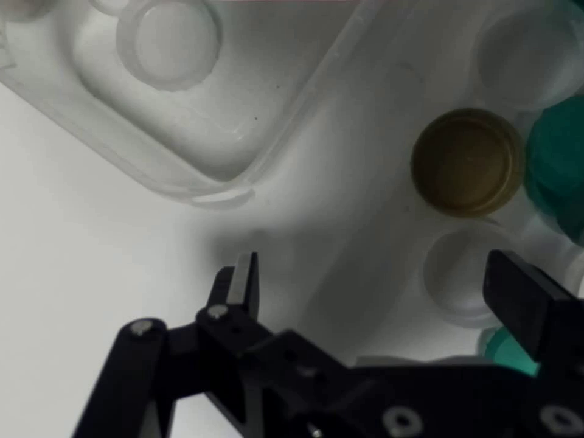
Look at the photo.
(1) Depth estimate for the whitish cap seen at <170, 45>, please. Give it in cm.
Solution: Roughly 17.3 cm.
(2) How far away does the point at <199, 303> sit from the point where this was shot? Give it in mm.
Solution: Roughly 183 mm.
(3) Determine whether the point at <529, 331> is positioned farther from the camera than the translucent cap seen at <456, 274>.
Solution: No.
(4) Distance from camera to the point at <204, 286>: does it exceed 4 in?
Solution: Yes.
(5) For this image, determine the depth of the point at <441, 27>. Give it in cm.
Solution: 16.0 cm, roughly.
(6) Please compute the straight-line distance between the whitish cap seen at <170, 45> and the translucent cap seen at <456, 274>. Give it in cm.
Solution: That's roughly 14.9 cm.
